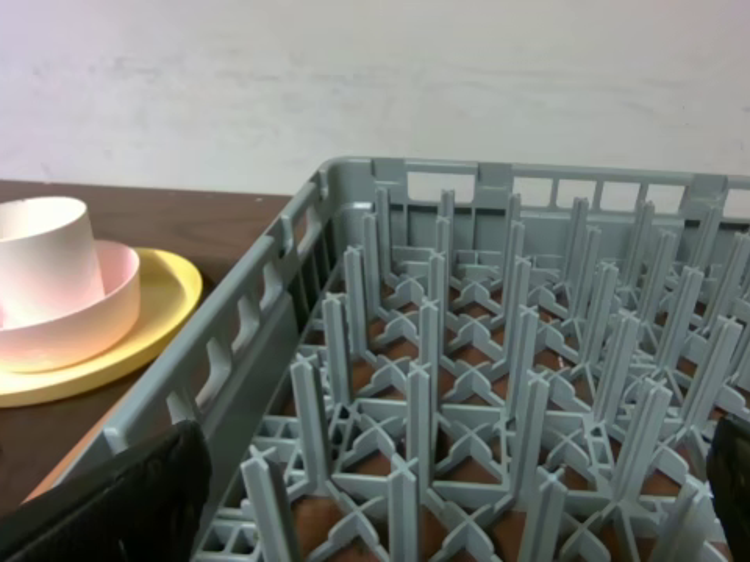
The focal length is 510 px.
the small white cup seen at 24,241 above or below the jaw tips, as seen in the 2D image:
above
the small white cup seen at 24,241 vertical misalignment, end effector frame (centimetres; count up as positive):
-4
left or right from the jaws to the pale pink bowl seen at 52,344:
left
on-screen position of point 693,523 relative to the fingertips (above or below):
below
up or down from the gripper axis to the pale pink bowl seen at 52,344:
down
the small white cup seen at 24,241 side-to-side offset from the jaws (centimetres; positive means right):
-27
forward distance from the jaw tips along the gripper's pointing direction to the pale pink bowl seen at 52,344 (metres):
0.20
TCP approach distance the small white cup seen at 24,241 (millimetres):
223
